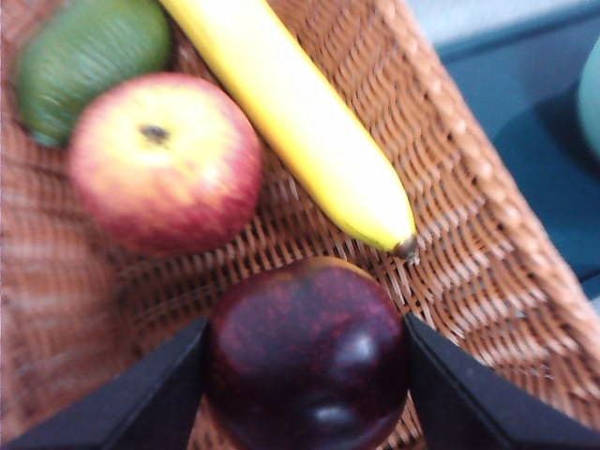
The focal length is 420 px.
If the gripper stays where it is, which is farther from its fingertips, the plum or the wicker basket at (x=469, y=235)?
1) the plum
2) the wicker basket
2

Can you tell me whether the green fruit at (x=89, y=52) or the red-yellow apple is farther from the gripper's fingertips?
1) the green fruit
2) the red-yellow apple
1

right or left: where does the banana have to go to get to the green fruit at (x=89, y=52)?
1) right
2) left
2

